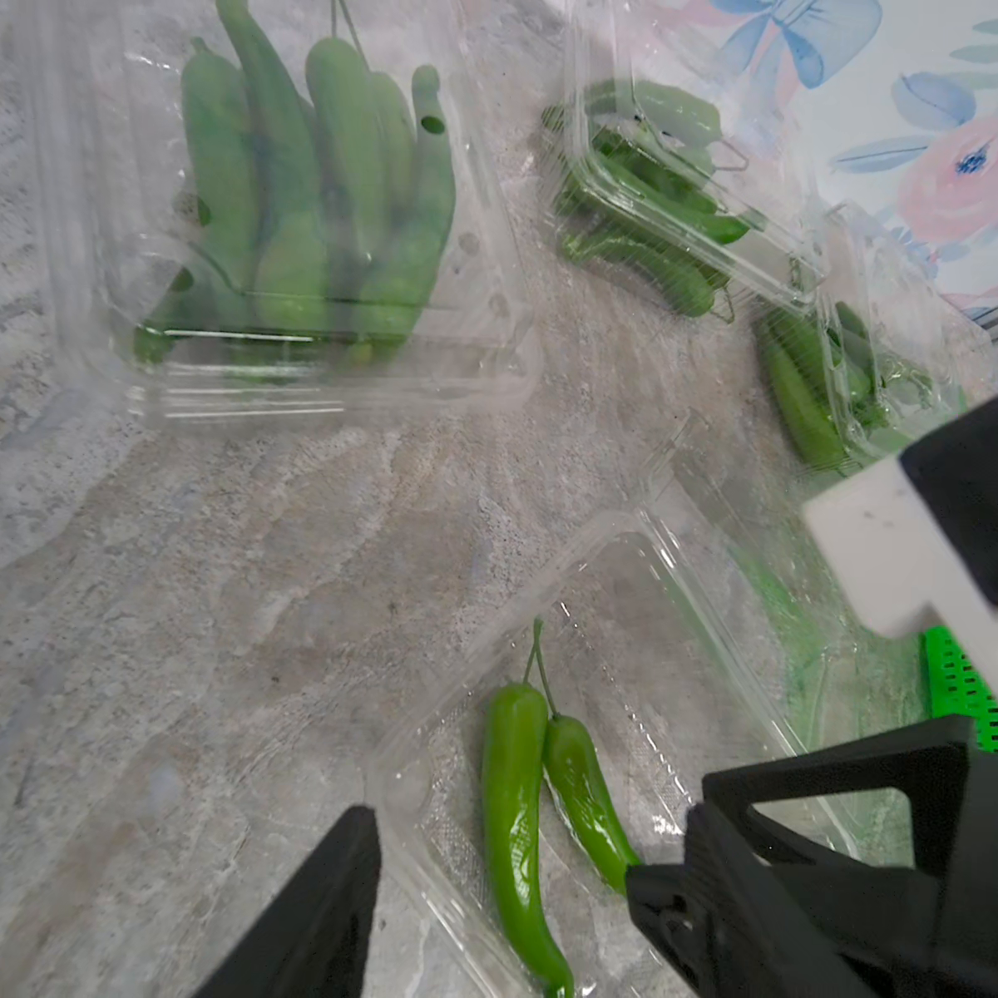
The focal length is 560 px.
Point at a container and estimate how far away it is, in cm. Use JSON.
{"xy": [116, 185], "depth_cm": 19.3}
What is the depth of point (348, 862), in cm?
7.9
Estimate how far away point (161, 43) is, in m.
0.22
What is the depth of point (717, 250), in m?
0.28
